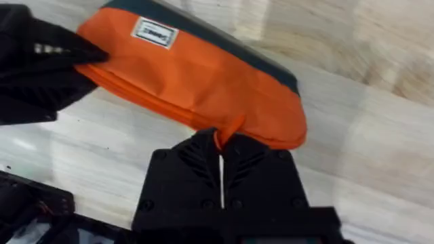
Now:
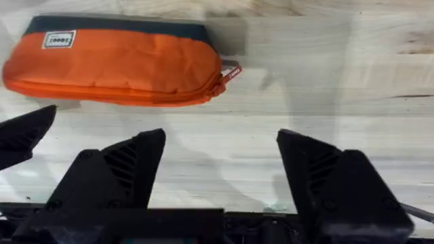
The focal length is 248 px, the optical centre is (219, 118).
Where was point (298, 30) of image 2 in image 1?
[389, 110]
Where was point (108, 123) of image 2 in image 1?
[145, 125]
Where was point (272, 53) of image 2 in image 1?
[353, 120]
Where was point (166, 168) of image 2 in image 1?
hidden
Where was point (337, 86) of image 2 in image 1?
[394, 169]
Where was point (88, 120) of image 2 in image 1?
[124, 115]
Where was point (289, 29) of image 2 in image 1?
[382, 106]
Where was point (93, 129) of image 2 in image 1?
[124, 125]
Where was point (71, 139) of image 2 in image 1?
[93, 127]
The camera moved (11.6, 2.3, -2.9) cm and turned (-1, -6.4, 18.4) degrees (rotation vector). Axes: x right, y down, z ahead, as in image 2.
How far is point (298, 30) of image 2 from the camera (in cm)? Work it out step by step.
Same point in image 1: (389, 110)
Lens distortion: small
With the camera's turn undone = (389, 110) rotated by (1, 6.4, -18.4) degrees = (420, 42)
Shift in x = 420 - 298 = 122 px
Pixels from centre = 420 - 219 = 201 px
Depth = (focal length × move right - pixels from centre × move ahead) / shift = (248 × 11.6 - 201 × (-2.9)) / 122 = (2876.8 - (-582.9)) / 122 = 3459.7 / 122 = 28.4 cm
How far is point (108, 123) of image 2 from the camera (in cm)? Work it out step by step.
Same point in image 1: (145, 125)
Lens distortion: small
With the camera's turn undone = (145, 125) rotated by (1, 6.4, -18.4) degrees = (179, 139)
Shift in x = 179 - 108 = 71 px
Pixels from centre = 179 - 219 = -40 px
Depth = (focal length × move right - pixels from centre × move ahead) / shift = (248 × 11.6 - (-40) × (-2.9)) / 71 = (2876.8 - 116) / 71 = 2760.8 / 71 = 38.9 cm
